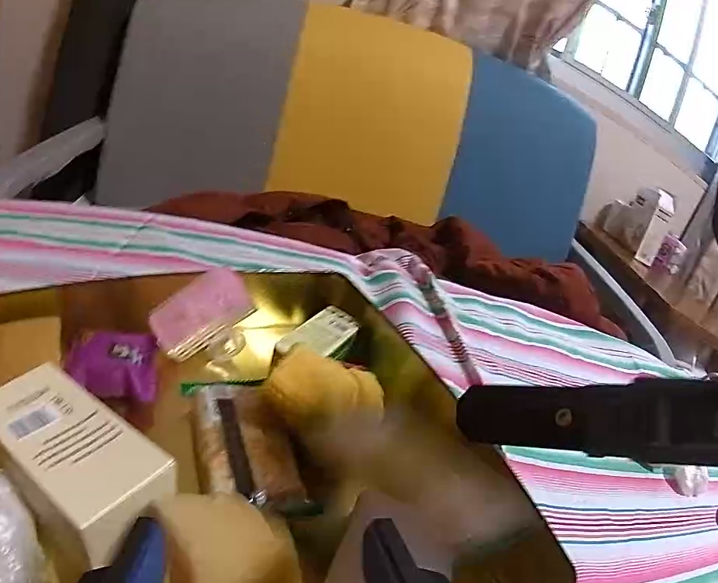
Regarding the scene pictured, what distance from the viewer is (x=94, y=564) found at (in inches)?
5.60

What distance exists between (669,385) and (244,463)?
0.643 feet

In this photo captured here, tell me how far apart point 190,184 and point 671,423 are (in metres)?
1.024

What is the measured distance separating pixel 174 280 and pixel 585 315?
0.565 metres

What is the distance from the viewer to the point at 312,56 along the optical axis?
0.945 m

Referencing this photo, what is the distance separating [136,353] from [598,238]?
136.9 centimetres

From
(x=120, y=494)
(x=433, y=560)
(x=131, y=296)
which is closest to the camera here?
(x=120, y=494)

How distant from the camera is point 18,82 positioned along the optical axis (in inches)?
41.63

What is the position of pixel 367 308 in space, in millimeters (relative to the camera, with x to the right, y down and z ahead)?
(6, 12, 344)

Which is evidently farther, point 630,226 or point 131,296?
point 630,226

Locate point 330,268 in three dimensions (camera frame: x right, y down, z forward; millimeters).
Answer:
(-29, -24, 493)

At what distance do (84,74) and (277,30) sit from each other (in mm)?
462

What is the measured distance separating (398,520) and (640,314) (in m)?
0.913

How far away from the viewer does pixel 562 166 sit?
1096 millimetres

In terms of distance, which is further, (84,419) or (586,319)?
(586,319)

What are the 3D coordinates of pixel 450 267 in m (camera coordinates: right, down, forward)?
(0.170, -0.049, 0.872)

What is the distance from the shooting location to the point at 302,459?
0.246 m

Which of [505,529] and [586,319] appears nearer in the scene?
[505,529]

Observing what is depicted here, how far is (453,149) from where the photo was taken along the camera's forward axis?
103.4cm

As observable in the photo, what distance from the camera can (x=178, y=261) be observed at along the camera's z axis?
425 mm

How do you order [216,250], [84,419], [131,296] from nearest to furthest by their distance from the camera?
[84,419] < [131,296] < [216,250]

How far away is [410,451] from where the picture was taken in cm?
28.2

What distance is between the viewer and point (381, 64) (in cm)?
97.1
